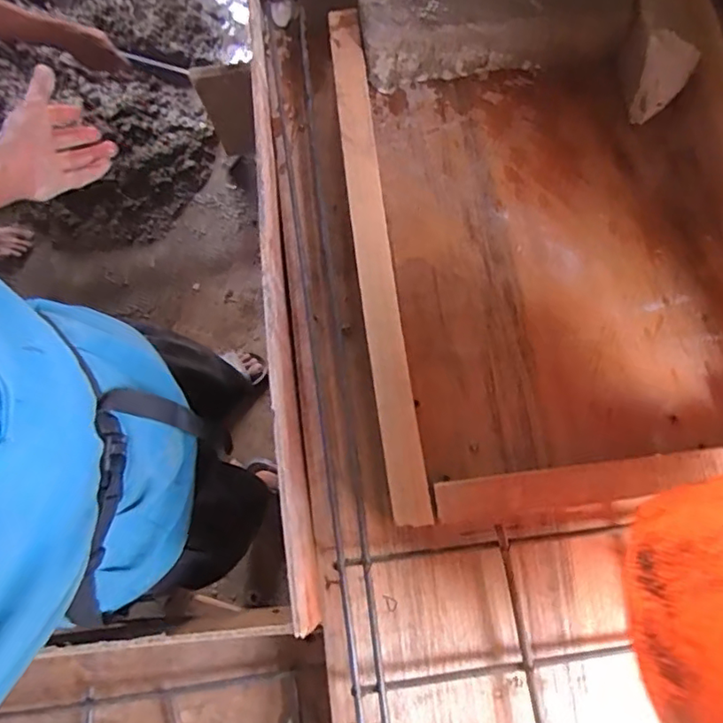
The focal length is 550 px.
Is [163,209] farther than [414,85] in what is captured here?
Yes

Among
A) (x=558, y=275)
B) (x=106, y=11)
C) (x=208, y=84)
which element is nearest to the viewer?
(x=558, y=275)

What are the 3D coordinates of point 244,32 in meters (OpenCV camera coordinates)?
(-0.400, -1.137, 1.918)

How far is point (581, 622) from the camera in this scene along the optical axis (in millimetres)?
493

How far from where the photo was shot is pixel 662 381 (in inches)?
21.12

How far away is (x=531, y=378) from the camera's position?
55.4 cm

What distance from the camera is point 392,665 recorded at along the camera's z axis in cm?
50.3

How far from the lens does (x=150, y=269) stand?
1.66 m

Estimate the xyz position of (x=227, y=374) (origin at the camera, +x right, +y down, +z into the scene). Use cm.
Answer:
(-21.1, 2.0, 89.2)

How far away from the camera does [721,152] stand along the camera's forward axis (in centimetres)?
56.9

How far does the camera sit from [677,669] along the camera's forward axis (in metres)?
0.30

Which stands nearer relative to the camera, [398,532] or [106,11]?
[398,532]

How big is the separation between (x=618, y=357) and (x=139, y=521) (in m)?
0.49

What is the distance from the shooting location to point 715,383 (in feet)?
1.74

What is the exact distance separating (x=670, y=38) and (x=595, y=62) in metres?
0.08

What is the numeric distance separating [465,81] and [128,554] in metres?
0.62

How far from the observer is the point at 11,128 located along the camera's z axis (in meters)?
0.57

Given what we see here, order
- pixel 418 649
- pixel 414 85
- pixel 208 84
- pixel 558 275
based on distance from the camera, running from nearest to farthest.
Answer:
pixel 418 649 < pixel 558 275 < pixel 414 85 < pixel 208 84

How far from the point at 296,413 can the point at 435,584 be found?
0.703 ft

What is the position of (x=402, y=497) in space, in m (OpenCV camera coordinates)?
(0.038, 0.121, 0.488)

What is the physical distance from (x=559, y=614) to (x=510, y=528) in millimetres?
86

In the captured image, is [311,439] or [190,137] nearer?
[311,439]

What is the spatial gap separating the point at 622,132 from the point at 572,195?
101 mm
